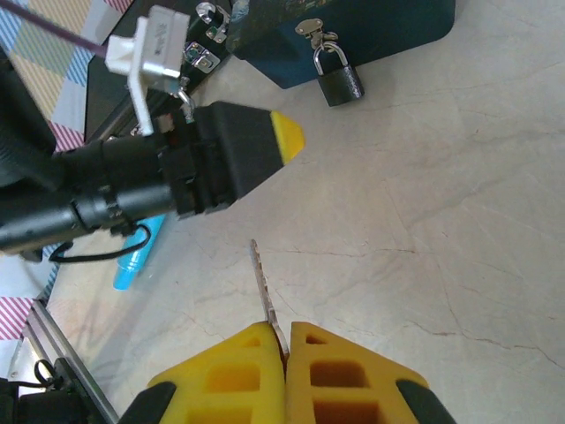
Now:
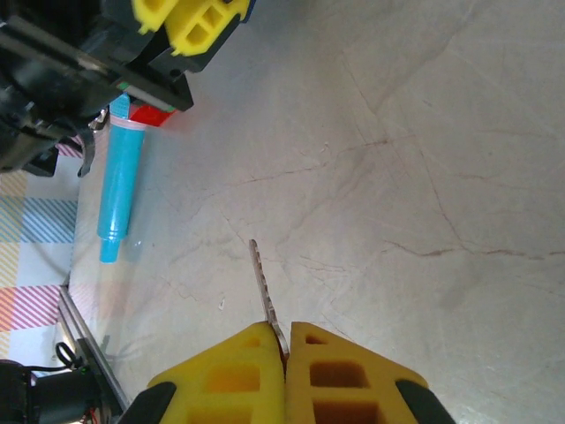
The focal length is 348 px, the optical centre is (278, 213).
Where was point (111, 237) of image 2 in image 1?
[130, 267]
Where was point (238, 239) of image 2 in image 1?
[277, 295]
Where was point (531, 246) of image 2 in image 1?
[504, 340]
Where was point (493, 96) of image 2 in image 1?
[487, 243]
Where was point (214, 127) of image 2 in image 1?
[261, 198]
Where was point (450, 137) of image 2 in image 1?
[459, 261]
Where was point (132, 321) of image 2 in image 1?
[140, 348]
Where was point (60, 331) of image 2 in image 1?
[27, 347]
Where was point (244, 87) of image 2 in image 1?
[295, 175]
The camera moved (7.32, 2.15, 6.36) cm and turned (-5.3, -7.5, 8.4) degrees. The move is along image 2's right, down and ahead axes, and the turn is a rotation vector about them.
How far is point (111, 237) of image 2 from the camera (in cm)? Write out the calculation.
In image 1: (130, 267)
Lens distortion: small
Without the rotation = (130, 267) rotated by (5.3, 7.5, -8.4) degrees = (189, 249)
Disparity in x = 189 - 111 = 78 px
Pixels from centre = 189 - 278 = -89 px
Depth = (focal length * move right - pixels from centre * move ahead) / disparity = (348 * 7.32 - (-89) * 6.36) / 78 = (2547.36 - (-566.04)) / 78 = 3113.4 / 78 = 39.9 cm
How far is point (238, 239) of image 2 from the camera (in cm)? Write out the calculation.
In image 1: (277, 295)
Lens distortion: small
Without the rotation = (277, 295) rotated by (5.3, 7.5, -8.4) degrees = (332, 258)
Disparity in x = 332 - 238 = 94 px
Pixels from centre = 332 - 278 = 54 px
Depth = (focal length * move right - pixels from centre * move ahead) / disparity = (348 * 7.32 - 54 * 6.36) / 94 = (2547.36 - 343.44) / 94 = 2203.92 / 94 = 23.4 cm
